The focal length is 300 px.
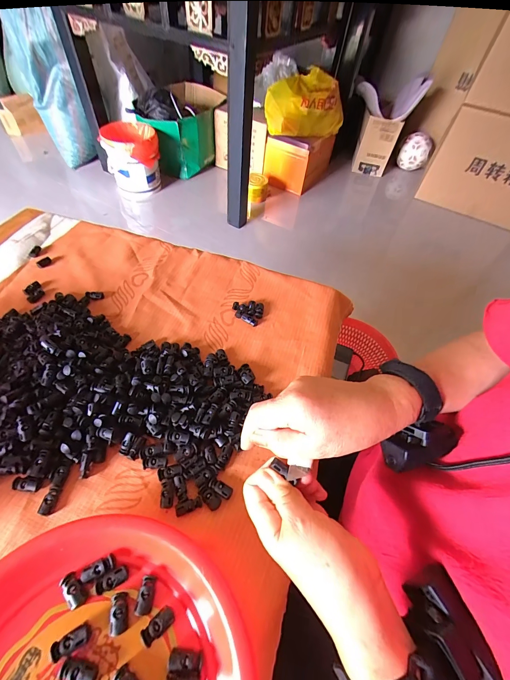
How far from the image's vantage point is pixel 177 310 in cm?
48.4

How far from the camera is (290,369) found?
0.433m

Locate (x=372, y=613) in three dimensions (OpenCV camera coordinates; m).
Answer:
(0.077, 0.178, 0.192)

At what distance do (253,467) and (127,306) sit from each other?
0.320 meters

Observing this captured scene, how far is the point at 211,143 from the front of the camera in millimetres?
1614

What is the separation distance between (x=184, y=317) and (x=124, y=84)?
1.769 m

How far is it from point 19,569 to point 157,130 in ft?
5.714

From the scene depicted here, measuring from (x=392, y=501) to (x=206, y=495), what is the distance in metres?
0.200

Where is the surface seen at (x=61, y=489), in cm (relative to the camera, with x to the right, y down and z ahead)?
(-20.9, 16.2, 31.9)

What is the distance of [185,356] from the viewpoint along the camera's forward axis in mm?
421

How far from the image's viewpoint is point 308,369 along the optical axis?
0.436 meters

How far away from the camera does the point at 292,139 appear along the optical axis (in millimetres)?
1528

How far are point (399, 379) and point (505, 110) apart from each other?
6.549 ft

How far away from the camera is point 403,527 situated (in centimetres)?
29.6

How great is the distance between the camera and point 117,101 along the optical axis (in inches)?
61.16

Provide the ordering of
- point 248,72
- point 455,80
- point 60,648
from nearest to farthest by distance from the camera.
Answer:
1. point 60,648
2. point 248,72
3. point 455,80

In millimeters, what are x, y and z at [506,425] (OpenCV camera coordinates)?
(186, 64, 219)

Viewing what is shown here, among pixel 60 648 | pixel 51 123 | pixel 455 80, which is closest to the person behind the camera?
pixel 60 648

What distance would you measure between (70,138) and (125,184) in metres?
0.450

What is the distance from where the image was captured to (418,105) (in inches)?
74.00

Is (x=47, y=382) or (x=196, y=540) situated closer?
(x=196, y=540)

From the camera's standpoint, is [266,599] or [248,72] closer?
[266,599]

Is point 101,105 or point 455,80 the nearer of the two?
point 101,105
